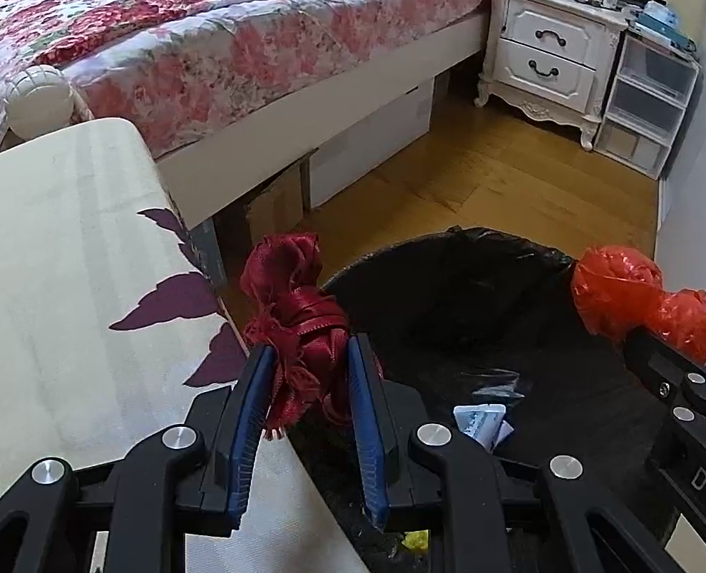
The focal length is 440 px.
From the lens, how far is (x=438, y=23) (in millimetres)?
1141

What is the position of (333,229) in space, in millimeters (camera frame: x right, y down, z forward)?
(-51, -149, 1146)

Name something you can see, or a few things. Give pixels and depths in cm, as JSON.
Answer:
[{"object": "floral tablecloth", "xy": [17, 266], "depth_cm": 18.2}, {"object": "black-lined trash bin", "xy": [481, 281], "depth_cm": 33.1}]

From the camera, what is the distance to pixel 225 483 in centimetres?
7.0

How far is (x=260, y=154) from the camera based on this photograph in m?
0.83

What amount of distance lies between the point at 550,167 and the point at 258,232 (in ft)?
3.52

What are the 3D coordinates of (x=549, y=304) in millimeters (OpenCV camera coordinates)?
(154, 17, 318)

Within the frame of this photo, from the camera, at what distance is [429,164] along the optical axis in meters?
1.38

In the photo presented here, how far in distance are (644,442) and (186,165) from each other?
72.5 centimetres

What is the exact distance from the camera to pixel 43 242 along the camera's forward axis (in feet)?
0.64

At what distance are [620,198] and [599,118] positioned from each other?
0.35m

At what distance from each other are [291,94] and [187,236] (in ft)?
2.26

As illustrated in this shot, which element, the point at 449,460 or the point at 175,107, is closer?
the point at 449,460

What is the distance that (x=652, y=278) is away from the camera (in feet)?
0.48

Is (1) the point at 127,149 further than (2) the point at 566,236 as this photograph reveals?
No

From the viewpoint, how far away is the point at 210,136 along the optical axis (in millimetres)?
690

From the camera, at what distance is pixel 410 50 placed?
1.10m

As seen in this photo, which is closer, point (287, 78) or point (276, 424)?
point (276, 424)
